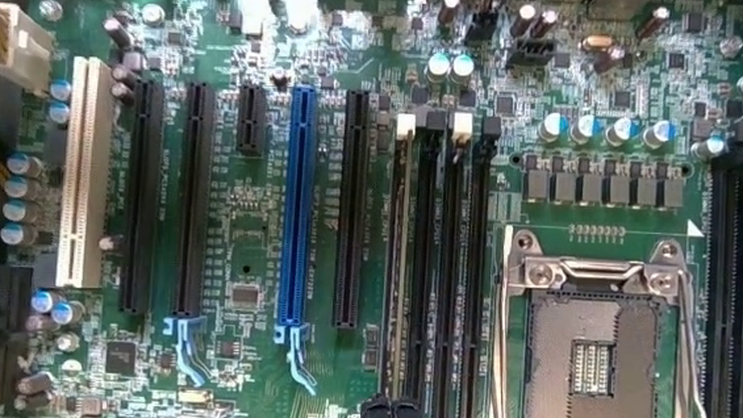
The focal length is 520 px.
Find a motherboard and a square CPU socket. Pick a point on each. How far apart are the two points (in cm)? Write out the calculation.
Motherboard: pixel (313, 204), depth: about 20.2 cm
Square CPU socket: pixel (591, 397), depth: about 19.6 cm
Offset in the image plane: about 12.9 cm
Depth offset = 20.2 - 19.6 = 0.6 cm
Total distance = sqrt(offset in the image plane^2 + depth offset^2) = sqrt(12.9^2 + 0.6^2) = 12.9 cm
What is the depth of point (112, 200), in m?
0.20
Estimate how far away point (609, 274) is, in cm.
19.6
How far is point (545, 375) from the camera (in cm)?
19.6
